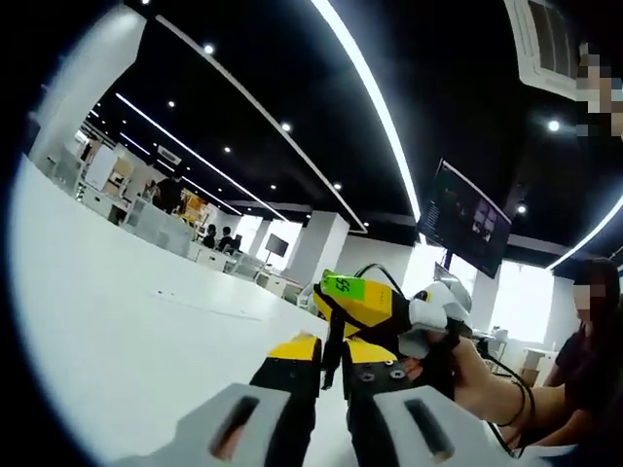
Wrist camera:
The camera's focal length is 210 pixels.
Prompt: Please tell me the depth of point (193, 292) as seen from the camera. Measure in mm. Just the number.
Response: 418

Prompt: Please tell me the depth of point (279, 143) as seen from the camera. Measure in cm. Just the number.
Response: 330.2

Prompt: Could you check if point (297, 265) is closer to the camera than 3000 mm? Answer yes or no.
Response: no

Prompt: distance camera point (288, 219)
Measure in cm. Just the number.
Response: 614.5

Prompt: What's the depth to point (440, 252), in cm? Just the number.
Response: 427.3

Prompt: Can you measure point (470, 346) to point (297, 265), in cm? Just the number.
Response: 458.2

